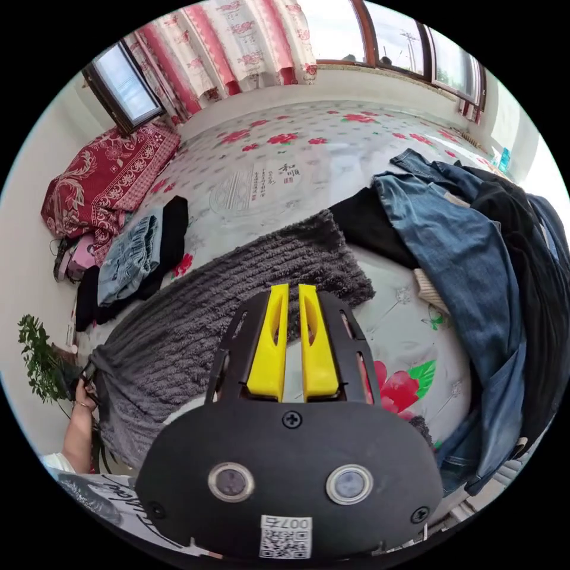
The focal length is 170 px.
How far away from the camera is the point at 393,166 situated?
448 millimetres

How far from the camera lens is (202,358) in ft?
1.063

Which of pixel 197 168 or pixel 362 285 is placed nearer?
pixel 362 285

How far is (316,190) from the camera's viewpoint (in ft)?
1.502

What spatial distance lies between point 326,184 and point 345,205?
0.425 feet

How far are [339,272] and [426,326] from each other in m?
0.223

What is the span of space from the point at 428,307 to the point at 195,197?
891mm

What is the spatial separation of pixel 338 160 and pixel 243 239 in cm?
48.2

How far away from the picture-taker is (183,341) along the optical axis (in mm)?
354

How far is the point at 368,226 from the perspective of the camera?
35.8 centimetres

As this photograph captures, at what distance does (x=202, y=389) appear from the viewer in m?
0.301

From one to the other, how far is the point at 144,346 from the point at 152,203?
2.730 feet

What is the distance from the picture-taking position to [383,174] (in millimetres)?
380

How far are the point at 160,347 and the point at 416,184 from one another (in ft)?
2.933

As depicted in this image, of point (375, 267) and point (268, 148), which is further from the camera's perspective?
point (268, 148)

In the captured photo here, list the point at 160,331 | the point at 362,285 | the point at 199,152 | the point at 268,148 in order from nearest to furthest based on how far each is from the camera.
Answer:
the point at 362,285 → the point at 160,331 → the point at 268,148 → the point at 199,152

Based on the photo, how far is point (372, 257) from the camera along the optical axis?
1.152 feet

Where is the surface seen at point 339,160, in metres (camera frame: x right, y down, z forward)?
(0.204, -0.506, 0.504)

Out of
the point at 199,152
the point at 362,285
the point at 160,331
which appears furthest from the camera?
the point at 199,152

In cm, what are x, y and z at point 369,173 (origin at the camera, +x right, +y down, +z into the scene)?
(29.0, -41.3, 45.1)

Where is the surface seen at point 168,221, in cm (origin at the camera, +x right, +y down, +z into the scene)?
(-41.7, -24.9, 47.1)

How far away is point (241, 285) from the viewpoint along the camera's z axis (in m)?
0.368

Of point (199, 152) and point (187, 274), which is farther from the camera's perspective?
point (199, 152)
